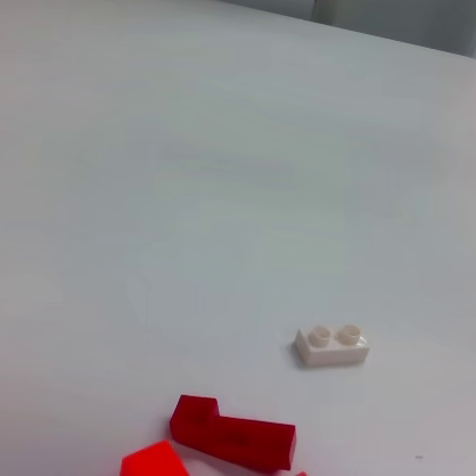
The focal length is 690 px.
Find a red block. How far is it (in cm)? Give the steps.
Position in the image: (261, 446)
Opposite edges: (173, 414), (292, 454)
Apparent span = sqrt((292 - 173)^2 + (454 - 414)^2) = 126 px
Physical span: about 4.9 cm
Distance = focal length * physical span / apparent span = 690 * 4.9 / 126 = 26.8 cm
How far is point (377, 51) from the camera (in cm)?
70.8
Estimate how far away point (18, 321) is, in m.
0.320
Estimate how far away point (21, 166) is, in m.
0.427
